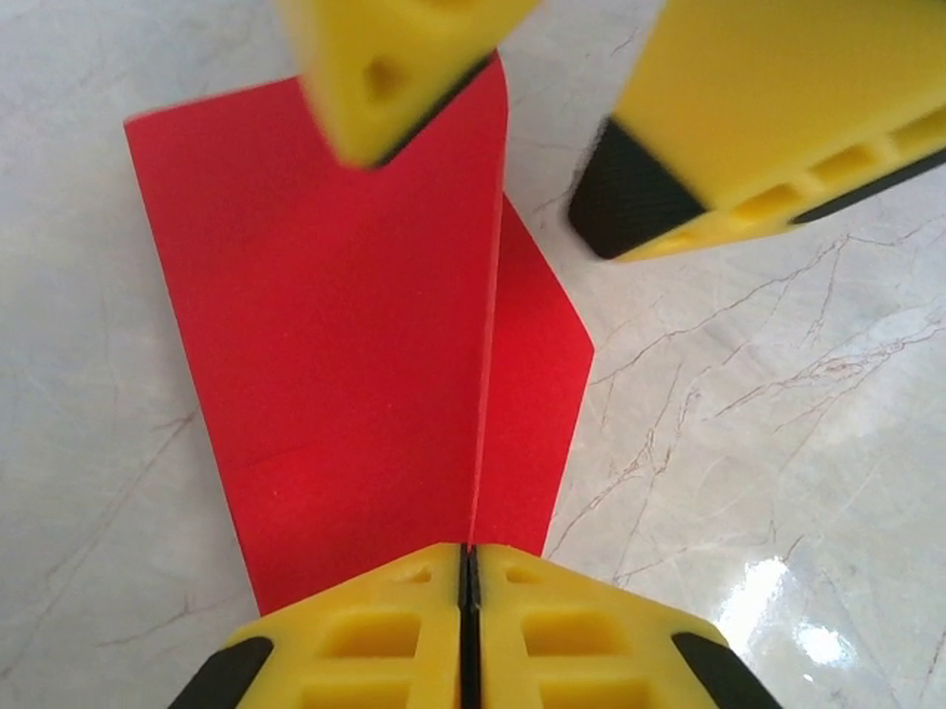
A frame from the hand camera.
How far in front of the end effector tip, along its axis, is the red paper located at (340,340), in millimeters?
60 millimeters.
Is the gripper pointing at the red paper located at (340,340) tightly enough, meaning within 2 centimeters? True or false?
False.
